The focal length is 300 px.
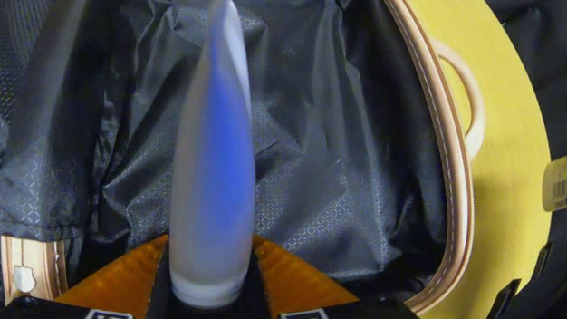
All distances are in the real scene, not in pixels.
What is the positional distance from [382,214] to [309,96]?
0.346 ft

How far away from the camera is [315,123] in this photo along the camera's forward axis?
19.3 centimetres

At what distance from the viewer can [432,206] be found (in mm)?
154

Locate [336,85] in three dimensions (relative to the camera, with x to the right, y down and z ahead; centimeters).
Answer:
(4.0, -5.9, 20.0)

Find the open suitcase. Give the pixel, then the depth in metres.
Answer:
(433,80), 0.153 metres

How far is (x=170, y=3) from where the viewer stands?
0.540 ft

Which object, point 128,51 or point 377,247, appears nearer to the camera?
point 128,51

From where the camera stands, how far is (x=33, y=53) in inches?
3.32

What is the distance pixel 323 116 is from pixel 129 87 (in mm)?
128

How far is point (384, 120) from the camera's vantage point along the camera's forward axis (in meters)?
0.19

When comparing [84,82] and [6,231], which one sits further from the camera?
[84,82]

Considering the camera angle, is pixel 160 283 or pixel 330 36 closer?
pixel 160 283

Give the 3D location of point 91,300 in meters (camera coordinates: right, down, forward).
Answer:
(-0.059, 0.059, 0.071)

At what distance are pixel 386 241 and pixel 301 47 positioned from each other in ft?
0.55

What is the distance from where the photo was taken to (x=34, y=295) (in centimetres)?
6.5

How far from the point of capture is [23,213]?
0.233 feet

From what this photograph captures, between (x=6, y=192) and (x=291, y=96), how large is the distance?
0.17m

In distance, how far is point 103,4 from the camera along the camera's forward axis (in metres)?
0.11

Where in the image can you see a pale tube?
(214, 151)
